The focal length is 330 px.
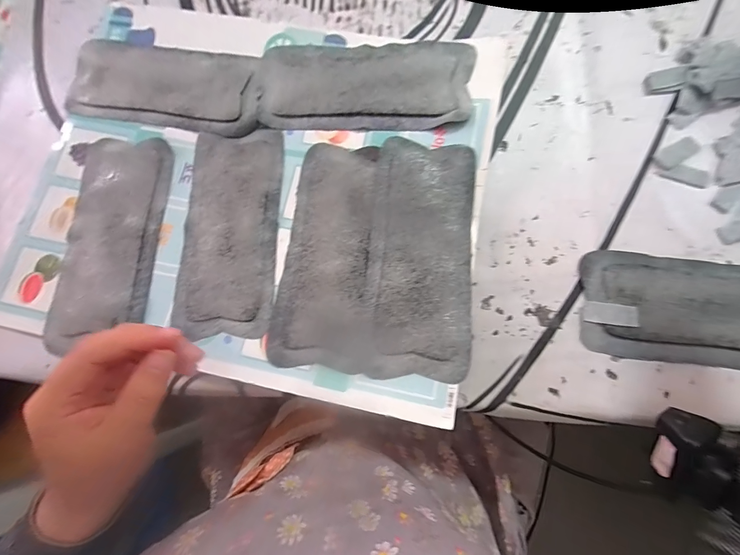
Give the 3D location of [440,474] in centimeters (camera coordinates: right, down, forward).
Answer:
(8.4, 23.4, 39.5)

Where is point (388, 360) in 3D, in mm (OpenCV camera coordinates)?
(16, 73, 292)

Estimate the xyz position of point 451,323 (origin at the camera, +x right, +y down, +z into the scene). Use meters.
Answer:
(0.072, 0.041, 0.293)

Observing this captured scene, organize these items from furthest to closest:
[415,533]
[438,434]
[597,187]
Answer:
[438,434] > [597,187] > [415,533]

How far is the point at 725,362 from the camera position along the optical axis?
0.986ft

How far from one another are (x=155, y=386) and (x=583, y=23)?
54.4cm

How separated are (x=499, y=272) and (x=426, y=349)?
0.11 metres

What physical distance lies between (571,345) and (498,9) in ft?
1.28

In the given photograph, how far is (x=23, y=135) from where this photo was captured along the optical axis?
0.38 metres

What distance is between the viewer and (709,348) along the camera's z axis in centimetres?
30.2

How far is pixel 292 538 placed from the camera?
0.773 feet

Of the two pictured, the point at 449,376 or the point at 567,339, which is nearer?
the point at 449,376

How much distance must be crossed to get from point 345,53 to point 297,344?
0.31 meters

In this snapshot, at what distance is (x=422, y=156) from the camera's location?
33.3cm

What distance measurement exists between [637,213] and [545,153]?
0.11 meters

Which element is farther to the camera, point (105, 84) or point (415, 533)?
point (105, 84)

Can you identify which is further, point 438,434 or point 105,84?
point 438,434

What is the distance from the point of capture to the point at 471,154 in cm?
33.2

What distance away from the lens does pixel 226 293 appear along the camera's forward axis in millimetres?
318

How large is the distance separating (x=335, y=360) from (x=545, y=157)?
30.1 centimetres

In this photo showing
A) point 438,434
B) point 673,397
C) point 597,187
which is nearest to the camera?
point 673,397

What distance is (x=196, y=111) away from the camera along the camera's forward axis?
365 mm

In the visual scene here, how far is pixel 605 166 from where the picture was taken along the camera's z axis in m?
0.35
